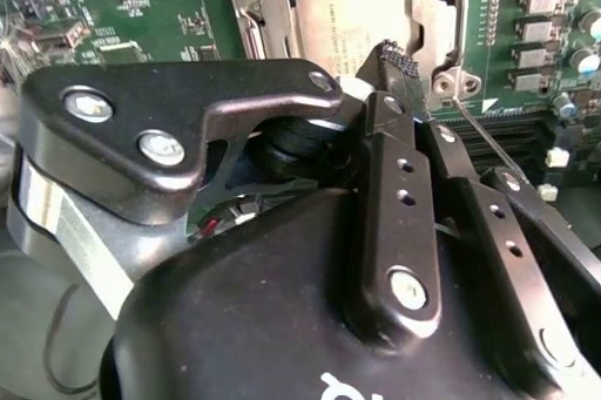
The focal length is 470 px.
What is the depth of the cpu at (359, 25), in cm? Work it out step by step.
Actual size: about 4.0 cm
Endpoints: (297, 35), (407, 18)
Apparent size = sqrt((407 - 297)^2 + (35 - 18)^2) = 111 px
Depth = focal length * actual size / apparent size = 470 * 4.0 / 111 = 16.9 cm
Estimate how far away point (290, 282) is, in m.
0.064
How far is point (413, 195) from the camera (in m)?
0.082
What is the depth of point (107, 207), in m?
0.069
